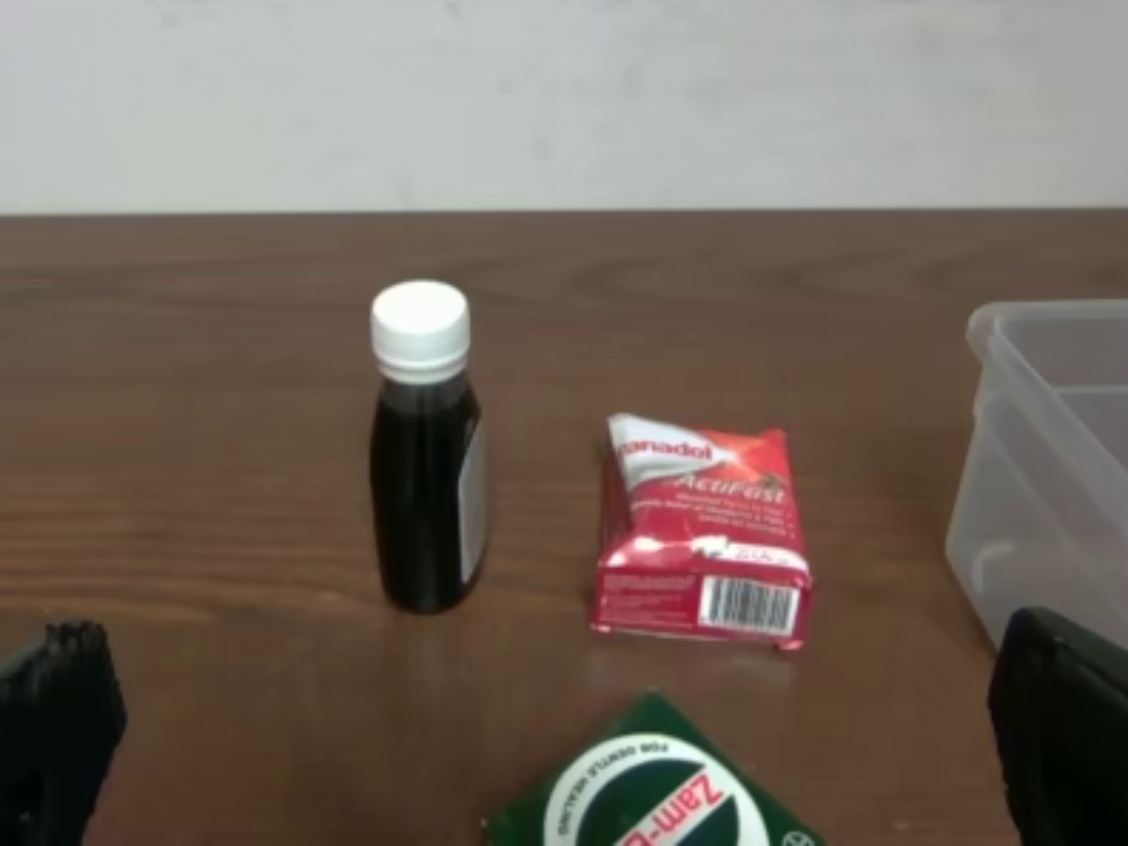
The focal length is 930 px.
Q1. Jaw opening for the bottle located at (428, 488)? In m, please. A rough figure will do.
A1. ~0.04 m.

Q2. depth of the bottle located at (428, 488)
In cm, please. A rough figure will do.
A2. ~29 cm.

